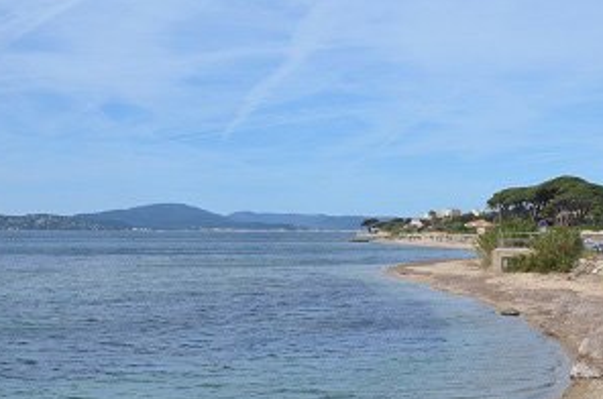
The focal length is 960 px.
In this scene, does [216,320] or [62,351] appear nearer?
[62,351]

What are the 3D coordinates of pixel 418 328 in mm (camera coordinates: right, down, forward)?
(4208, 4672, 34625)

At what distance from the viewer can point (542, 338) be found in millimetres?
30577

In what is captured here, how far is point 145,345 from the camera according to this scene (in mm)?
30047

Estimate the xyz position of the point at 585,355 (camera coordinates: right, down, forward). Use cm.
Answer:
(727, 401, 2479)

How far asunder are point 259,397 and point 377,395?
248 cm

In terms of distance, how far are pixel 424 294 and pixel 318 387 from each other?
3340cm

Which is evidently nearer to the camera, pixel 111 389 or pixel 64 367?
pixel 111 389

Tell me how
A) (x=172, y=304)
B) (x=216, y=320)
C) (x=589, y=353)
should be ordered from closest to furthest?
(x=589, y=353), (x=216, y=320), (x=172, y=304)

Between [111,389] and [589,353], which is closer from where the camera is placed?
[111,389]

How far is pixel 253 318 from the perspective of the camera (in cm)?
3935

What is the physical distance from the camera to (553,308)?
130ft

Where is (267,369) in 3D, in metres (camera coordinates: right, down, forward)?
(-0.86, 4.34, 24.29)

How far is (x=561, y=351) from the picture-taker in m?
27.1

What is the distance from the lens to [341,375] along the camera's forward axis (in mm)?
23277

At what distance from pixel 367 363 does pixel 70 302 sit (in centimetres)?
2753

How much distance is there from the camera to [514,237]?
80.8 meters

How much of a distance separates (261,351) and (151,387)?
24.5 ft

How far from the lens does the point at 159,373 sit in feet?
77.2

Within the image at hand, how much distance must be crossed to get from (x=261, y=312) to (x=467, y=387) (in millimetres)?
22072

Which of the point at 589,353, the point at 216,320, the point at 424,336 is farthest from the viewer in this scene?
the point at 216,320

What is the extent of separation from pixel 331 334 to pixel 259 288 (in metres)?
27.9

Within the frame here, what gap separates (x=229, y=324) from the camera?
36684mm
